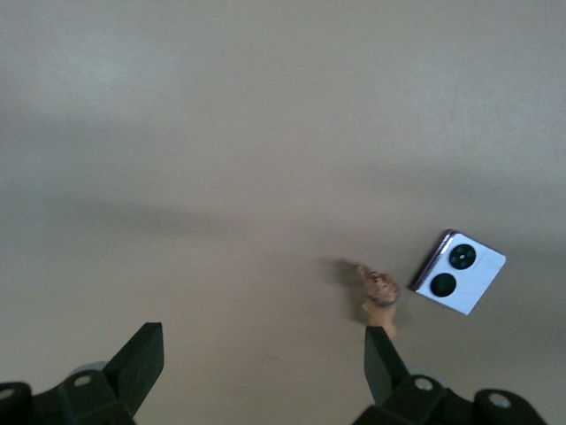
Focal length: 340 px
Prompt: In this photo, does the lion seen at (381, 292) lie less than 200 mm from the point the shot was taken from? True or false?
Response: false

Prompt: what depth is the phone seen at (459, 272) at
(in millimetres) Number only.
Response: 403

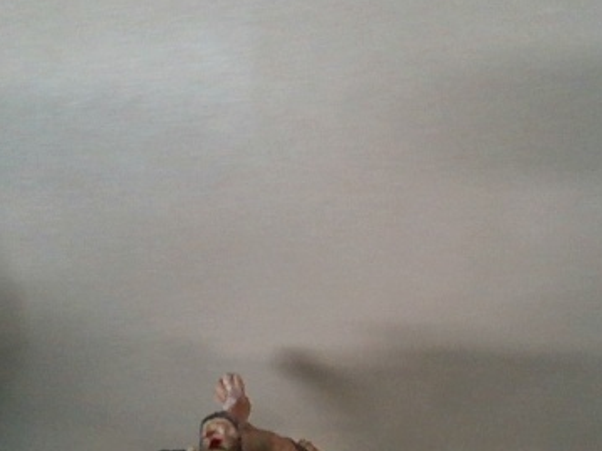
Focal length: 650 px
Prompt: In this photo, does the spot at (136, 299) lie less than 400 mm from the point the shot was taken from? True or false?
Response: true

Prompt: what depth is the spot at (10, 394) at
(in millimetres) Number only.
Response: 245

